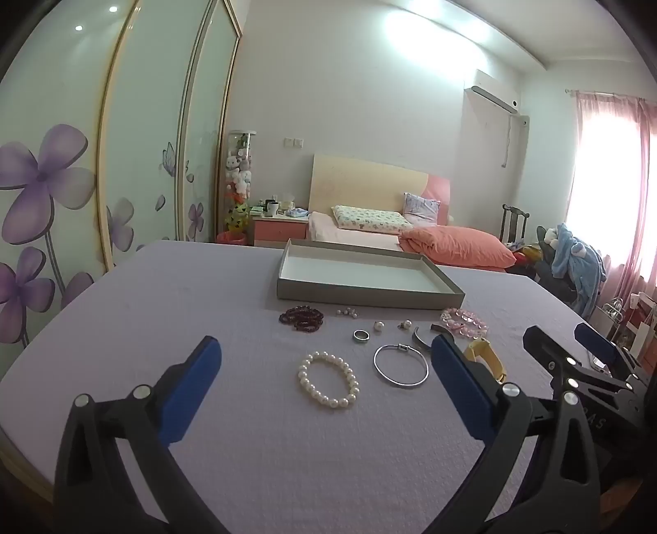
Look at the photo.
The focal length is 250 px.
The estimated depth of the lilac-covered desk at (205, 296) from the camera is 354 millimeters.
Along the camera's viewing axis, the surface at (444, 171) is 2384 millimeters out.
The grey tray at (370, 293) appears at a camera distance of 381 millimeters.
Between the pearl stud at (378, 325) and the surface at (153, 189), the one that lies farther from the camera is the surface at (153, 189).
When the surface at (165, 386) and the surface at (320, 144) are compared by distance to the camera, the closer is the surface at (165, 386).
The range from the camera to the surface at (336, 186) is 2243 millimeters.
